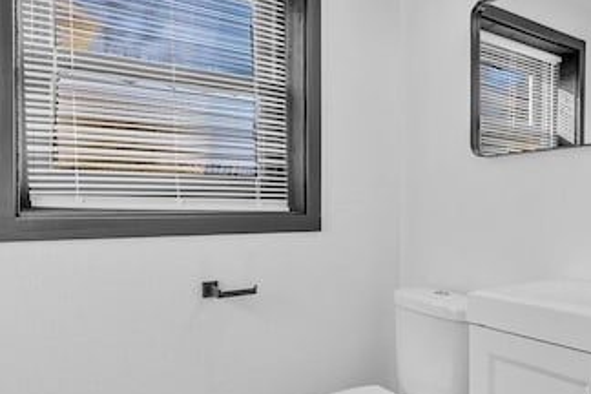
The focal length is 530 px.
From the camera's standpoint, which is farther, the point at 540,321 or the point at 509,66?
the point at 509,66

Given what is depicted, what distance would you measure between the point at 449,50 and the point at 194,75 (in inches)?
38.8

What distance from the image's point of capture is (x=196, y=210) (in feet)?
6.16

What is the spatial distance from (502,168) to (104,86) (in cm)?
138

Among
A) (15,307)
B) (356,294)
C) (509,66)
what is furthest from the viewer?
(356,294)

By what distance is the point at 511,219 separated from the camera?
5.94 feet

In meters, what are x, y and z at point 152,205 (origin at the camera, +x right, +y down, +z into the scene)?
(-0.48, 0.03, 1.82)

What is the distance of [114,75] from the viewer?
1764mm

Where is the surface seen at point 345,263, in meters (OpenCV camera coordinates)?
(0.21, 0.27, 2.14)

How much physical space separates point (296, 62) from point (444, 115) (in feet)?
2.04

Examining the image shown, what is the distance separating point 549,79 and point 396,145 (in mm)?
730

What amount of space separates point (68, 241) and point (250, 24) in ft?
3.40

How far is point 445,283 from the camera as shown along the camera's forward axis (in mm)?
2041

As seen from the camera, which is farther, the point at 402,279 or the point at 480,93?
the point at 402,279

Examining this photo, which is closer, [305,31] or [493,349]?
[493,349]

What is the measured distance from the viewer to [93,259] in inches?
64.8

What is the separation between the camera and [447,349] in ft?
5.72

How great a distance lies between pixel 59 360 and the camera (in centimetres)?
159

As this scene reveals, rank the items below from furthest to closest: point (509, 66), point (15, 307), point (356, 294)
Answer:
point (356, 294) → point (509, 66) → point (15, 307)

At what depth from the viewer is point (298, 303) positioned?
6.61 ft

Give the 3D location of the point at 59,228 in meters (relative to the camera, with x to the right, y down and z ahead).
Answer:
(-0.69, 0.10, 1.59)

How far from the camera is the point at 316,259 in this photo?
81.1 inches

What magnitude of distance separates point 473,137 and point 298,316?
3.09 feet
